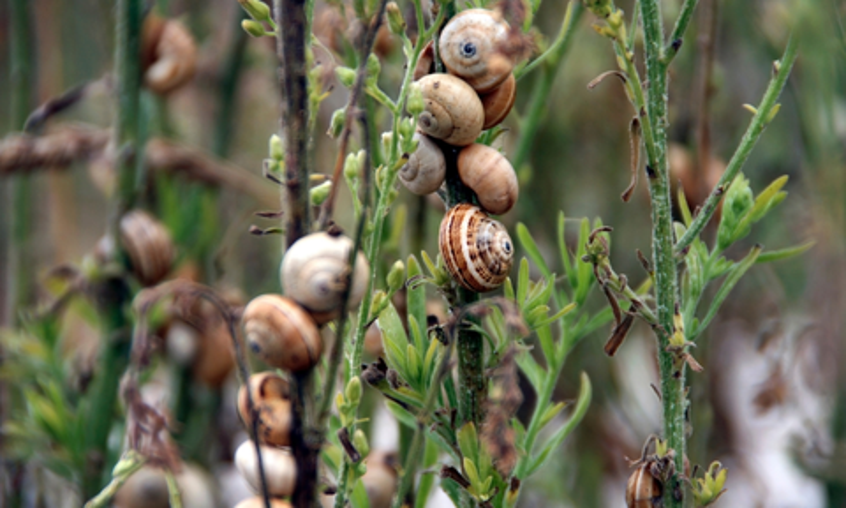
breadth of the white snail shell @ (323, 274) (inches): 0.6
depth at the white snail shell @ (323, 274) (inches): 8.4
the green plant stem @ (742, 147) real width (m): 0.003
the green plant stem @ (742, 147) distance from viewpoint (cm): 24.6
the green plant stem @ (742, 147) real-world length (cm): 4.7
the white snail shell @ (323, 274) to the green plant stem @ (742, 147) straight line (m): 0.091
